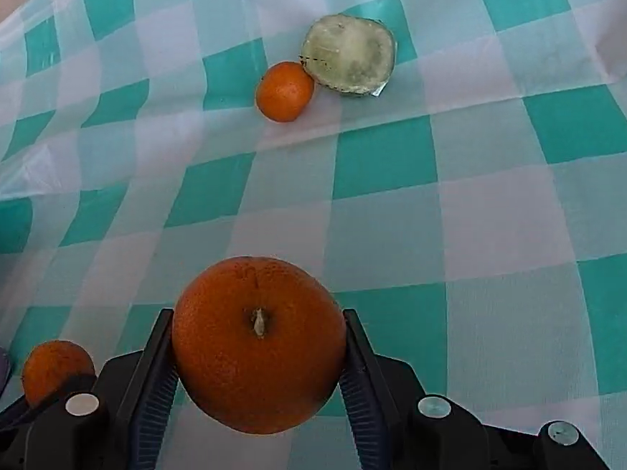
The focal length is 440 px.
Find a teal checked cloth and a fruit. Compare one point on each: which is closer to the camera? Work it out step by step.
Teal checked cloth: at (574, 212), depth ≈ 15.7 cm
Fruit: at (260, 334), depth ≈ 9.3 cm
Comparison: 9.3 < 15.7
Answer: fruit
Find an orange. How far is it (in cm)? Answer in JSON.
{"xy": [52, 360], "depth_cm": 17.4}
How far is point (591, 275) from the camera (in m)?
0.137
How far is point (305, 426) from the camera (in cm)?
15.6
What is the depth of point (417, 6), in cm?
27.3
